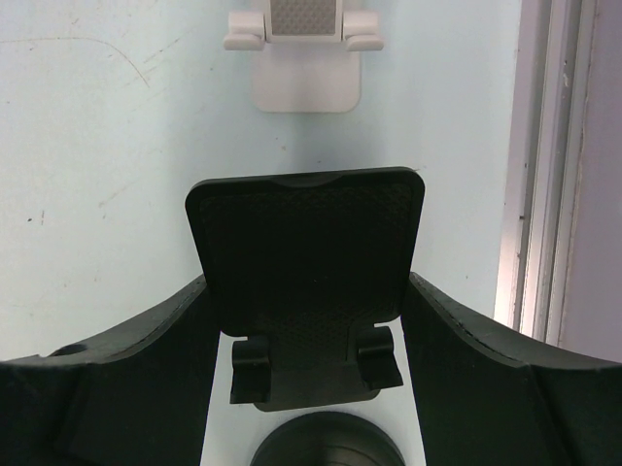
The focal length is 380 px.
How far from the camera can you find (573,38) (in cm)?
25.2

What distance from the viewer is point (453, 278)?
9.94 inches

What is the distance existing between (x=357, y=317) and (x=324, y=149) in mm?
129

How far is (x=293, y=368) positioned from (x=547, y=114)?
0.773 ft

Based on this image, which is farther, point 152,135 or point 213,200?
point 152,135

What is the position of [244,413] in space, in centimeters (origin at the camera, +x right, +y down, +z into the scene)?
(-4.9, 12.1, 25.9)

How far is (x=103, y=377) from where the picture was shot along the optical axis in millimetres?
61

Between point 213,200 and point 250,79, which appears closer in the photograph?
point 213,200

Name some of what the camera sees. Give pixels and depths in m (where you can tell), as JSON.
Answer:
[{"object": "white phone stand", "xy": [305, 49]}, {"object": "black phone stand", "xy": [306, 262], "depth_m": 0.129}, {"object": "metal frame rail", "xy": [544, 155], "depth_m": 0.257}]

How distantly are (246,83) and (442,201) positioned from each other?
146 millimetres

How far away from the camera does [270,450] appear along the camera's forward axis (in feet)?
0.82

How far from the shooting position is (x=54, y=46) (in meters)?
0.23

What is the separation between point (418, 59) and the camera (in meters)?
0.24

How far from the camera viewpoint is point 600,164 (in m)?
0.25

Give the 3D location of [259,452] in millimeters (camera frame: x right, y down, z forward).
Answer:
(-37, 147, 255)

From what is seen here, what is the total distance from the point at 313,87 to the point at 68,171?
16.6 centimetres

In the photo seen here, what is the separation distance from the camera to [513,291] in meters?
0.26

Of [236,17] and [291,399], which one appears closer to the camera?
[236,17]
